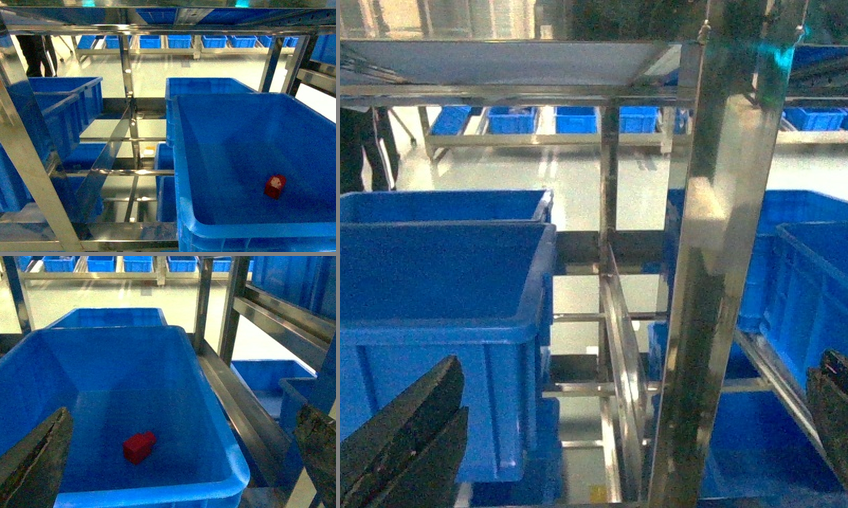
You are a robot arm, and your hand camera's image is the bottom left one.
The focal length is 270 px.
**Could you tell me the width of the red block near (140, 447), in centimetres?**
It measures about 4.4 centimetres.

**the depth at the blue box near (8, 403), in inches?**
Around 17.6 inches.

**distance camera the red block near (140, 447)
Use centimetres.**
That's 45.7 centimetres.

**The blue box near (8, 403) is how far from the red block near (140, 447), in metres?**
They're about 0.230 metres apart.

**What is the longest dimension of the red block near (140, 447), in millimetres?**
Somewhere around 62 millimetres.

